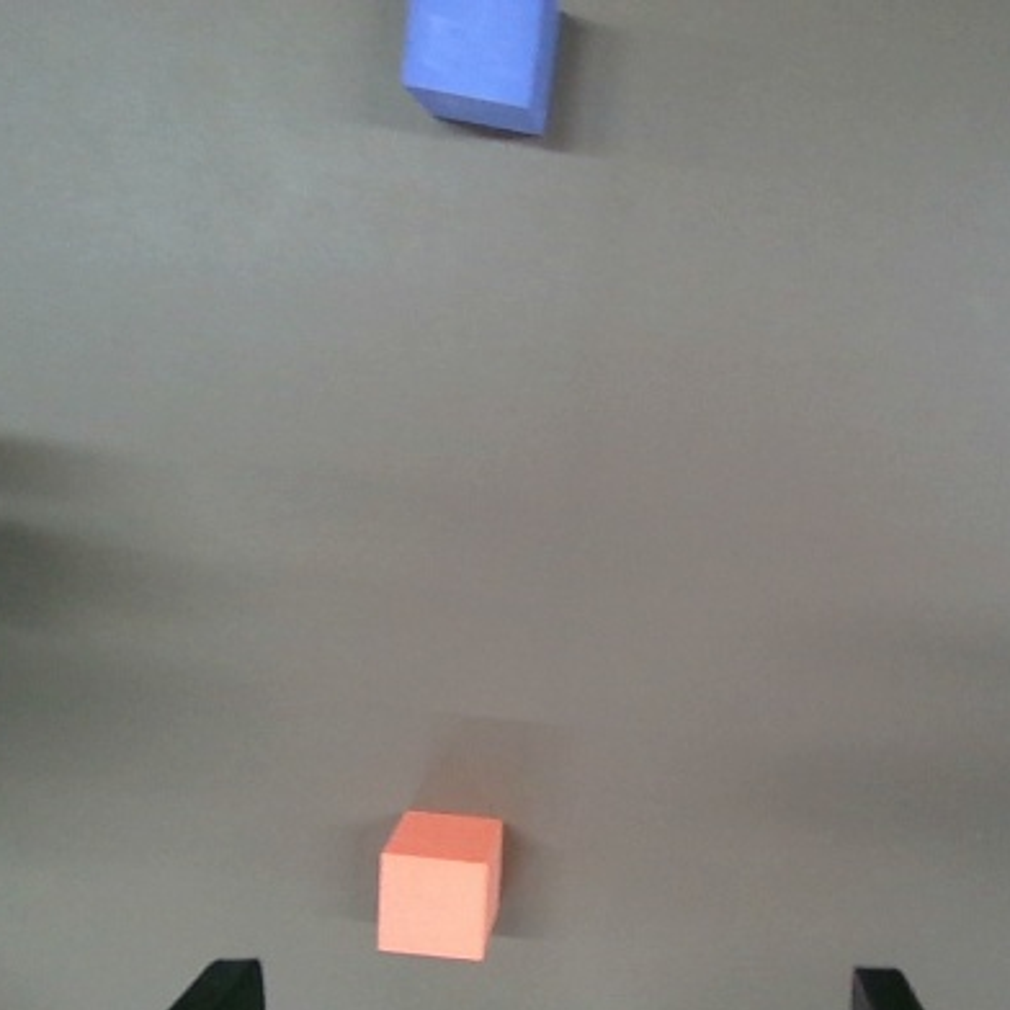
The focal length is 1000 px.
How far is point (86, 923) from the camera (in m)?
0.636
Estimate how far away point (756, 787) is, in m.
0.606
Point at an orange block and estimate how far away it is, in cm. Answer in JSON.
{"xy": [439, 861], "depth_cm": 55.6}
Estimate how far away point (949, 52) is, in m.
0.506
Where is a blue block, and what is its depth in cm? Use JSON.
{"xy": [480, 57], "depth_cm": 45.4}
